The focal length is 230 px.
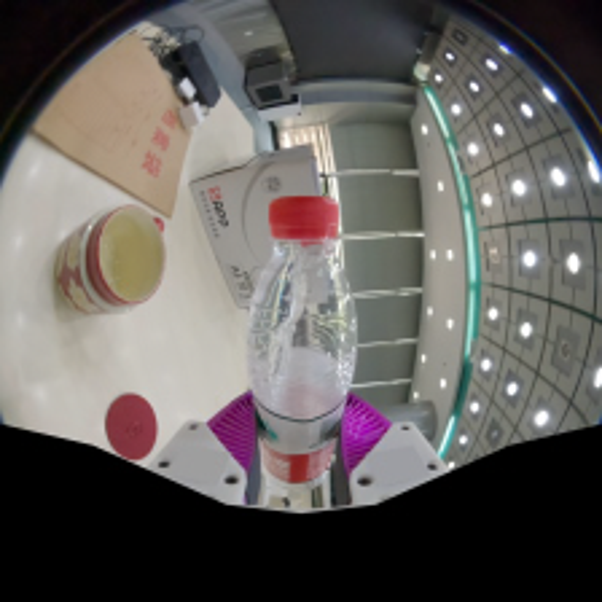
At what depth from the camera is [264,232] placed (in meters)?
0.405

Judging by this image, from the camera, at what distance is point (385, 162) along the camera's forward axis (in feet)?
13.251

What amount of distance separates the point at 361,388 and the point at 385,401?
3.158 feet

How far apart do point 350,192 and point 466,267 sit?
8.799 feet

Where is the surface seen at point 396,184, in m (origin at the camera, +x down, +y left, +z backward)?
(-2.411, -1.958, -4.190)

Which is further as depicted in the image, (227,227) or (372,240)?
(372,240)

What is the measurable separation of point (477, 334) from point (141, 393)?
3678mm

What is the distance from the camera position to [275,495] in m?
0.533

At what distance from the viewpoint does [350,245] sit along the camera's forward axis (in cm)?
476.1

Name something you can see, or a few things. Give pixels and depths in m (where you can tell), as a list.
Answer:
- worktop (202,329): 0.392 m
- bowl (119,259): 0.125 m
- cardboard box (114,122)
- clear bottle (299,318)

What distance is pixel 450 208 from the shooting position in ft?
10.135

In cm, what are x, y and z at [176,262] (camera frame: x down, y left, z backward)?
(-5.8, 19.6, -32.3)

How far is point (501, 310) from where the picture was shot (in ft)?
6.678

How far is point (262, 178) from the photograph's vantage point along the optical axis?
0.337m

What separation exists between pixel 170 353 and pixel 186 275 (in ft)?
0.429

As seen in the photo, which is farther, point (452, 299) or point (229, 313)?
point (452, 299)

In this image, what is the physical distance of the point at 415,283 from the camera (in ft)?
16.166

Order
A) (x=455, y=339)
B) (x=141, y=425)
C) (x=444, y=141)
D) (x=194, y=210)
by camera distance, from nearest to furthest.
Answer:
(x=141, y=425)
(x=194, y=210)
(x=444, y=141)
(x=455, y=339)
